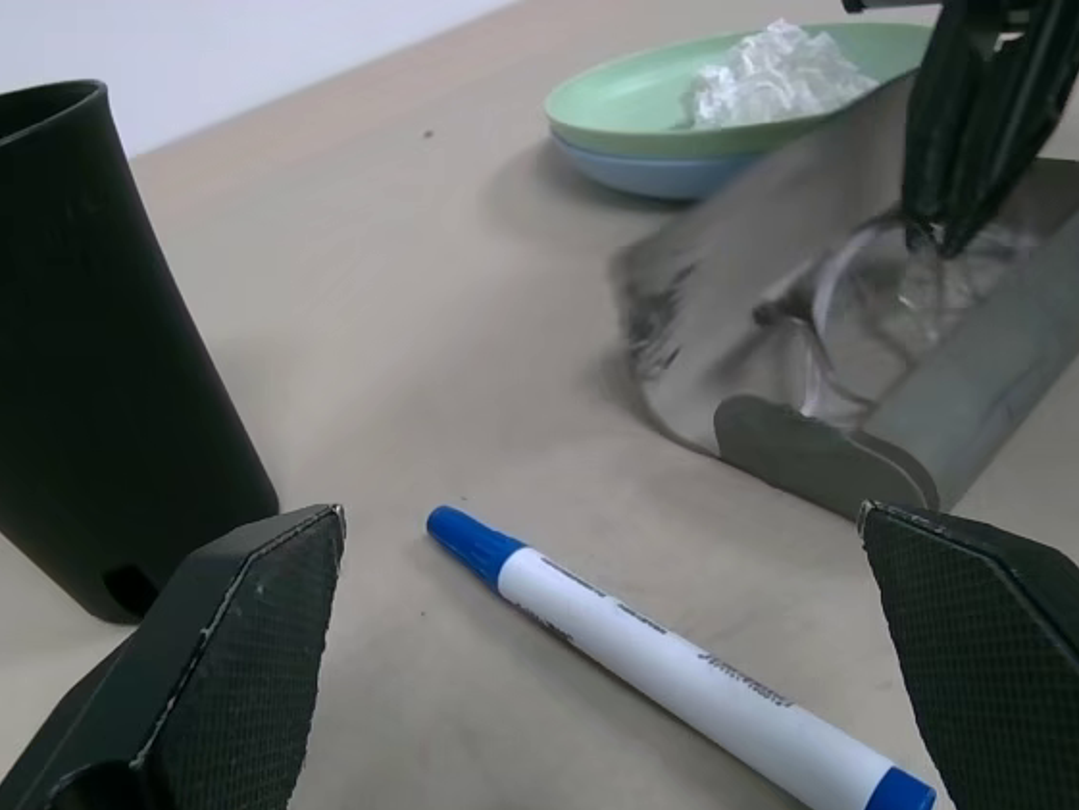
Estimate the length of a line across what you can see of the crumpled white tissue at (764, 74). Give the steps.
True span ~ 6.7 cm
Endpoints: (686, 88), (849, 60)
Span in the image = sqrt((849 - 686)**2 + (88 - 60)**2) = 165 px
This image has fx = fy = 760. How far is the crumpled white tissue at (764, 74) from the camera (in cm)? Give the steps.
Depth = focal length * true span / span in the image = 760 * 6.7 / 165 = 30.9 cm
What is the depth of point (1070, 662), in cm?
6.2
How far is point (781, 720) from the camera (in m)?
0.120
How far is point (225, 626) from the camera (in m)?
0.066
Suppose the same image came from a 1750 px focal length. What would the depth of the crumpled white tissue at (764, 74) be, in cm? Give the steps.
Depth = focal length * true span / span in the image = 1750 * 6.7 / 165 = 71.1 cm
